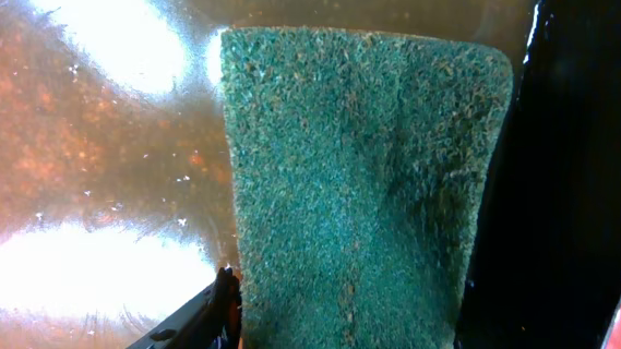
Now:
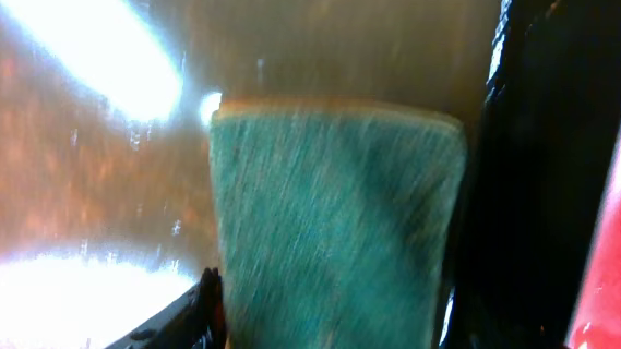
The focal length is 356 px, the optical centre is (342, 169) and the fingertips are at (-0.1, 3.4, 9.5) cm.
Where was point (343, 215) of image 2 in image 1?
[369, 152]
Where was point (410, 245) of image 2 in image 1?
[447, 184]
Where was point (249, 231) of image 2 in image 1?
[264, 166]
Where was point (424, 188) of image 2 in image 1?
[465, 117]
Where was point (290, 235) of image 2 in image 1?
[311, 172]
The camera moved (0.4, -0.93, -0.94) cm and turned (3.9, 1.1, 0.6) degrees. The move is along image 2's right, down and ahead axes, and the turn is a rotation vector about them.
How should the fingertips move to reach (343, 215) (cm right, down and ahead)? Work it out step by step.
In image 1: (369, 152)
Lens distortion: small
Corrected for the turn = (369, 152) rotated by (-3.9, -1.1, -0.6) degrees = (362, 176)
Shift in y = 176 - 215 = -39 px
Pixels from centre = 176 - 169 = 7 px
Depth = (focal length * move down - pixels from centre * move ahead) / shift = (356 * (-0.93) - 7 * (-0.94)) / (-39) = (-331.08 - (-6.58)) / (-39) = -324.5 / (-39) = 8.3 cm
Right of the camera = (x - centre x) * depth / focal length = (343 - 342) * 8.3 / 356 = 0.0 cm
Down from the camera = (y - centre y) * depth / focal length = (215 - 169) * 8.3 / 356 = 1.1 cm
From the fingertips = (right, down, depth) - fingertips = (0.0, 1.1, 8.3) - (-0.1, 3.4, 9.5) = (0.1, -2.3, -1.2) cm
Between the fingers? no
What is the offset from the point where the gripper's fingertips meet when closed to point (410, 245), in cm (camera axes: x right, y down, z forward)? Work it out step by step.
In image 1: (447, 184)
Lens distortion: small
Corrected for the turn = (447, 184) rotated by (-3.9, -1.1, -0.6) degrees = (440, 207)
Shift in y = 207 - 245 = -38 px
Pixels from centre = 207 - 169 = 38 px
Depth = (focal length * move down - pixels from centre * move ahead) / shift = (356 * (-0.93) - 38 * (-0.94)) / (-38) = (-331.08 - (-35.72)) / (-38) = -295.36 / (-38) = 7.8 cm
Right of the camera = (x - centre x) * depth / focal length = (410 - 342) * 7.8 / 356 = 1.5 cm
Down from the camera = (y - centre y) * depth / focal length = (245 - 169) * 7.8 / 356 = 1.7 cm
From the fingertips = (right, down, depth) - fingertips = (1.5, 1.7, 7.8) - (-0.1, 3.4, 9.5) = (1.6, -1.7, -1.7) cm
Between the fingers? no
